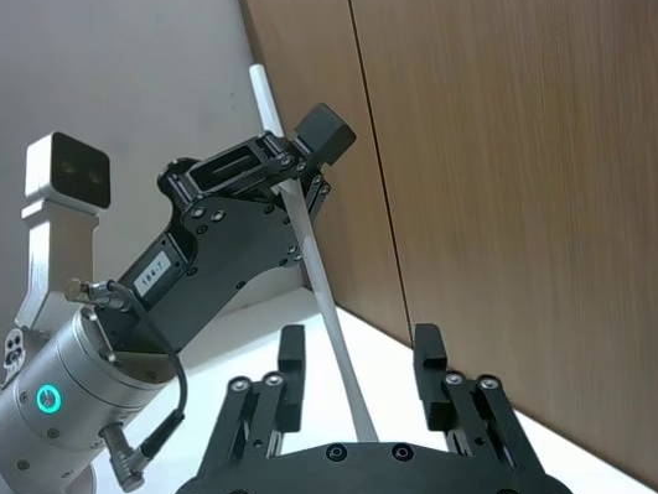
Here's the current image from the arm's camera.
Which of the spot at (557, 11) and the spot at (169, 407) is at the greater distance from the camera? spot at (169, 407)
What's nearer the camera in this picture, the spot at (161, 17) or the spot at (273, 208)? spot at (273, 208)
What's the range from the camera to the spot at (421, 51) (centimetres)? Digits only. 44.9
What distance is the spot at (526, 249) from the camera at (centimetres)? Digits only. 41.1
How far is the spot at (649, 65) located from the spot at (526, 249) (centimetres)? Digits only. 17.3
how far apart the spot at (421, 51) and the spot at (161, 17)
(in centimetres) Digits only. 50.2
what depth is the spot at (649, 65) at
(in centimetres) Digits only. 27.7
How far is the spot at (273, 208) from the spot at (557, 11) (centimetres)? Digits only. 24.5
